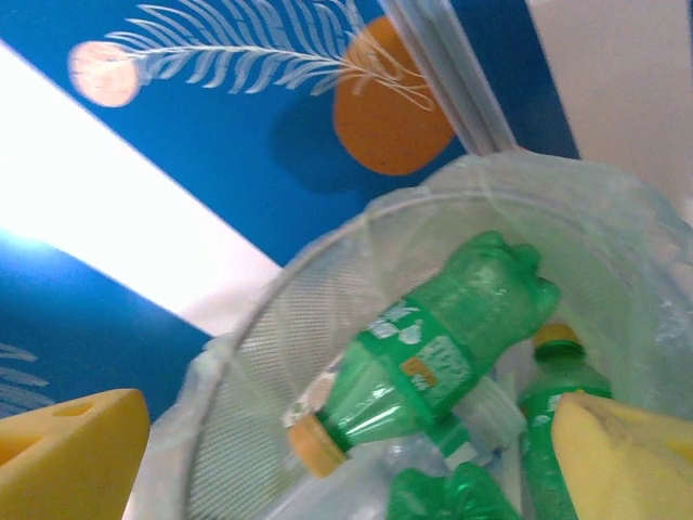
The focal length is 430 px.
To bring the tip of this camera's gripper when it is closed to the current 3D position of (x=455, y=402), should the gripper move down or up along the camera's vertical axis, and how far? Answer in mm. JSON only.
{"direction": "down", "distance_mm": 36}

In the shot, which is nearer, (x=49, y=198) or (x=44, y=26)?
(x=44, y=26)

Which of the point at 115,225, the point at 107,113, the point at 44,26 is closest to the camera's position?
the point at 44,26

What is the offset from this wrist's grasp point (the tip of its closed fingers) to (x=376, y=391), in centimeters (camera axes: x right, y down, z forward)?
(1.4, 3.0, 11.0)

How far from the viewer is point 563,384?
9.31 inches

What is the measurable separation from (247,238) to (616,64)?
0.354 metres

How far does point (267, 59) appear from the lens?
373 millimetres

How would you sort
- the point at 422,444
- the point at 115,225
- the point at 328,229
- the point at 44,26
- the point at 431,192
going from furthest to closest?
the point at 328,229 > the point at 115,225 > the point at 44,26 > the point at 431,192 > the point at 422,444

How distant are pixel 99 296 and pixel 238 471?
279mm

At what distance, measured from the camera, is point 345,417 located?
0.679ft

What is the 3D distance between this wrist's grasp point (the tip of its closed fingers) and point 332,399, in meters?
0.128

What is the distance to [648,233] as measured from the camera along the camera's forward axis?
0.504 ft

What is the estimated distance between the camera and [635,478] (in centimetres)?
6.9

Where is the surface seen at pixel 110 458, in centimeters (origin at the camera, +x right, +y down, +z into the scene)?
(-4.5, 3.9, 8.2)

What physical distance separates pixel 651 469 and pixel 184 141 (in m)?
0.402

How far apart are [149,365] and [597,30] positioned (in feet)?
1.760

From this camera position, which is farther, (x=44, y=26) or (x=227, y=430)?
(x=44, y=26)

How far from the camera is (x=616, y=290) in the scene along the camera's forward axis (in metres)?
0.182

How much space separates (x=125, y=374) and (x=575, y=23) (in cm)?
55.5

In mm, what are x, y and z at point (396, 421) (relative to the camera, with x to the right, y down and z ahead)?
(25, 78, 204)

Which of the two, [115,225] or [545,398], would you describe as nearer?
[545,398]

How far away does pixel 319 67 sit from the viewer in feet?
1.281

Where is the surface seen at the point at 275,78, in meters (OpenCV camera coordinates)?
(-0.062, -0.164, 0.383)

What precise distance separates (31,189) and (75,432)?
385 millimetres

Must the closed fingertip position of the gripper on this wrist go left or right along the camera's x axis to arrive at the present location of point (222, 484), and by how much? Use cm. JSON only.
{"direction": "left", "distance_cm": 7.4}

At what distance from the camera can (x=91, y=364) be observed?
48.4 cm

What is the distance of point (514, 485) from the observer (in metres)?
0.220
